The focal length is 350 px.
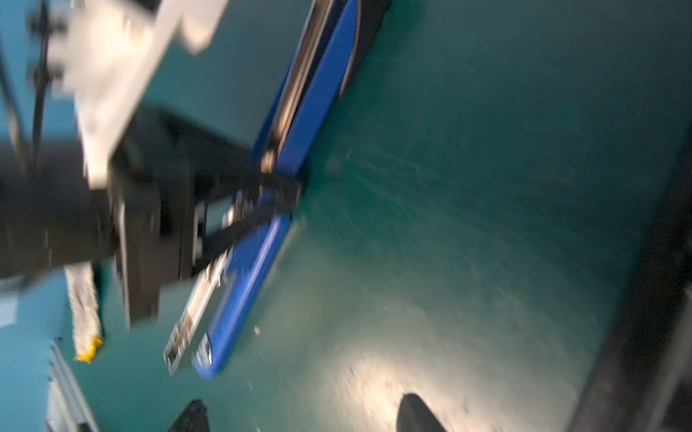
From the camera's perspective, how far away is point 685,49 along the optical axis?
121 mm

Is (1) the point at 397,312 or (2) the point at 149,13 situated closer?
(2) the point at 149,13

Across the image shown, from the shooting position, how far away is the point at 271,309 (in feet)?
0.739

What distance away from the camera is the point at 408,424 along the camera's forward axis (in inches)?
3.52

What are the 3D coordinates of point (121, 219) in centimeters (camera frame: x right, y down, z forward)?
(-8.4, 0.1, 11.9)

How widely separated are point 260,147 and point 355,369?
12.6 cm

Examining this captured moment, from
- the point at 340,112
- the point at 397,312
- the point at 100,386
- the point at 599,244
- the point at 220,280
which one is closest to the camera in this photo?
the point at 599,244

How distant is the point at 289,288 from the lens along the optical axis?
216mm

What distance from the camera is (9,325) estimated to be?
0.518 m

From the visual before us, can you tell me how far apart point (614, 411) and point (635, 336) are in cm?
2.4

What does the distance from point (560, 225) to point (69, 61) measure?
18.4cm

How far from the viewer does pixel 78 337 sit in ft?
1.449

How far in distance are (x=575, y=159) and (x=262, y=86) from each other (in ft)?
0.602

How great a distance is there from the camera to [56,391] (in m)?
0.549

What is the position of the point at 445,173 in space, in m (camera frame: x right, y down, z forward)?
(0.042, -0.017, 0.162)

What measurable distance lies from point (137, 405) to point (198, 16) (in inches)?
15.45

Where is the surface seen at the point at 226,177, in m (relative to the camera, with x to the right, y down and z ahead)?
(-0.060, -0.018, 0.165)

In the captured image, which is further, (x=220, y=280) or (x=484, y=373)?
(x=220, y=280)

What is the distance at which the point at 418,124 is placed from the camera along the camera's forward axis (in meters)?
0.170

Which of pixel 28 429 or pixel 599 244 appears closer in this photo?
pixel 599 244

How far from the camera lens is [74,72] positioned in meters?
0.113

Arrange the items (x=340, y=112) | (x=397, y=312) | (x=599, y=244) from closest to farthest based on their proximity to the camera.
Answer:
(x=599, y=244), (x=397, y=312), (x=340, y=112)

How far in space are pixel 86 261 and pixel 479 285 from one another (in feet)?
0.538
